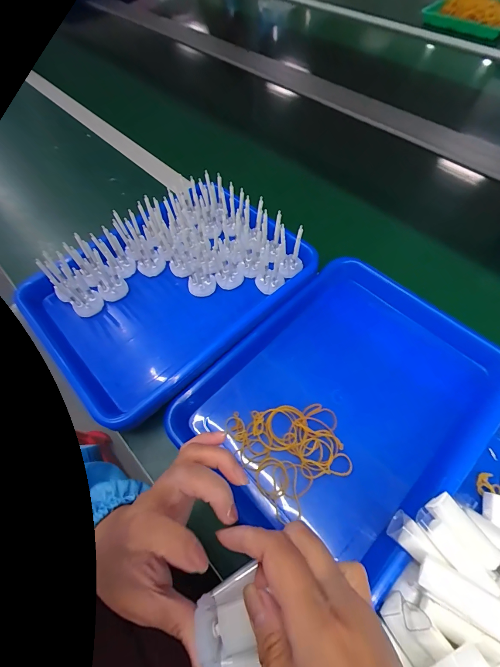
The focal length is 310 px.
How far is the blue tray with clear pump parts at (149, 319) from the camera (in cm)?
39.7
